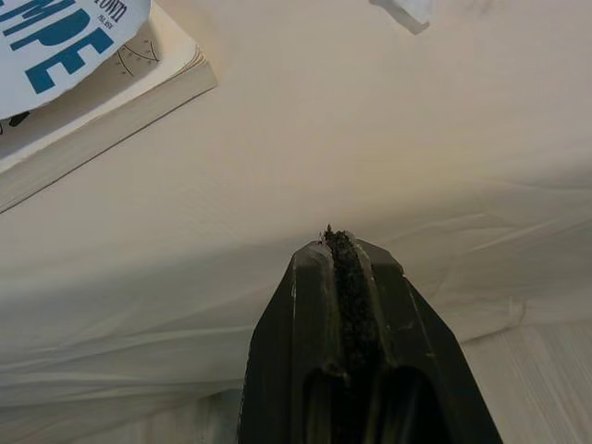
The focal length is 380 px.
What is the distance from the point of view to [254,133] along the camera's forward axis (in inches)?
6.25

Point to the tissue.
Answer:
(407,10)

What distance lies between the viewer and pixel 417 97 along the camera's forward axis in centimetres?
15.9

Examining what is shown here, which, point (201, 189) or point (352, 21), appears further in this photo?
point (352, 21)

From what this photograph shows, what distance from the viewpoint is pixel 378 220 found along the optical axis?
0.496 feet

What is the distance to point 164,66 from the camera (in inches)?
6.64

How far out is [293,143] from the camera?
0.15 m

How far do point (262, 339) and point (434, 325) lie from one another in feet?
0.10

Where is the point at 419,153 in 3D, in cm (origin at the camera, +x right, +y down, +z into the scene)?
(5.0, -2.6, 15.0)

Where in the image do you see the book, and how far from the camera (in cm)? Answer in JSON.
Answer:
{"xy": [84, 83], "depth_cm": 16.2}

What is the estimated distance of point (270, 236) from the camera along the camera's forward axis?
14.9cm

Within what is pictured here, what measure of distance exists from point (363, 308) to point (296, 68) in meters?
0.13

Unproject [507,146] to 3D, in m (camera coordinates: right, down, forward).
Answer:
(0.085, -0.029, 0.150)

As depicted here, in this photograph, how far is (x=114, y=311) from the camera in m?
0.17

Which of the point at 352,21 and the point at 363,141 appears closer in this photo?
the point at 363,141

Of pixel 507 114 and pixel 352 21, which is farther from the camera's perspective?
pixel 352 21

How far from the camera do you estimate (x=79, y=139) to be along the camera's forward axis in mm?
159

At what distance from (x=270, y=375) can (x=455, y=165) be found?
0.12 meters

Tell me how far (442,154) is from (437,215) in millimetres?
24
